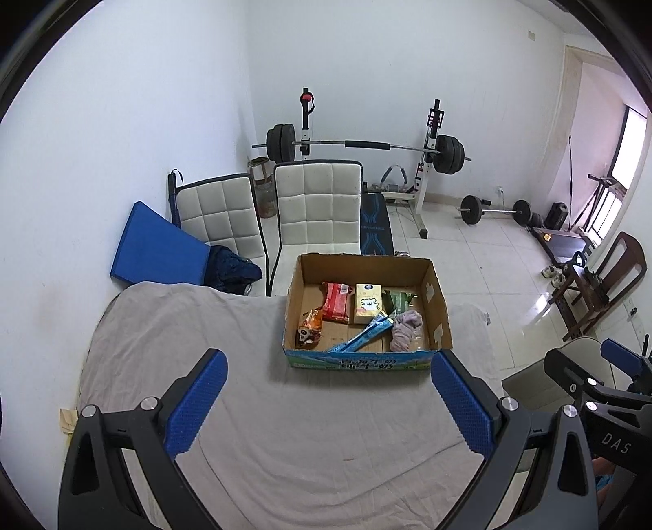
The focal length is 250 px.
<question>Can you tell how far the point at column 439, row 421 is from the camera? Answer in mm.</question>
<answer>431 millimeters</answer>
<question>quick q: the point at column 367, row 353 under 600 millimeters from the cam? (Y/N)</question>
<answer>Y</answer>
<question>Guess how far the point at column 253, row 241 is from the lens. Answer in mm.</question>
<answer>1135 millimeters</answer>
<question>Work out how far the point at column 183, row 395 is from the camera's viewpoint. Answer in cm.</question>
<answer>7.5 centimeters</answer>
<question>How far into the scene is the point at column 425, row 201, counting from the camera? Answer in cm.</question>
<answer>234.9 centimeters</answer>
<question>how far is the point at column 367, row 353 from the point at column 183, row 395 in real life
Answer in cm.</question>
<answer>39.6 centimeters</answer>
